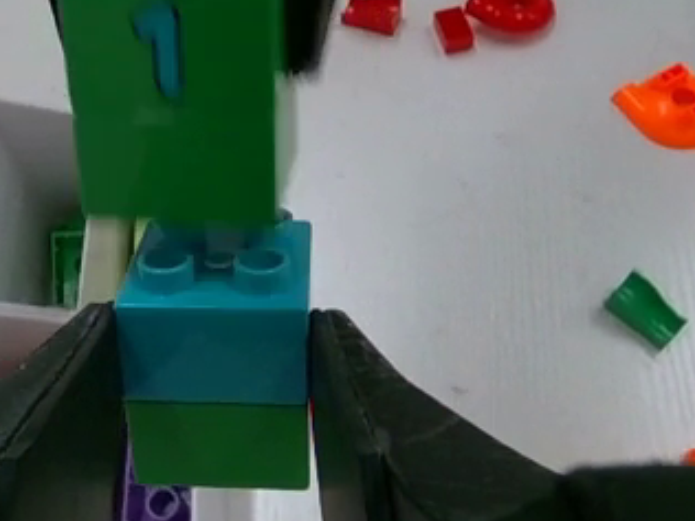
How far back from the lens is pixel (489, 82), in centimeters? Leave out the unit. 47.6
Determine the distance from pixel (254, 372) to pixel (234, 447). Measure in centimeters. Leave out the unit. 1.6
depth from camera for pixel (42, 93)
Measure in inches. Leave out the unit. 19.1
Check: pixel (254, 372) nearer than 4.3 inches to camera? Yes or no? No
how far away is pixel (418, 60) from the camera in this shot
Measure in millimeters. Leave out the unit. 484
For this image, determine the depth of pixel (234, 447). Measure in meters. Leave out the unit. 0.148
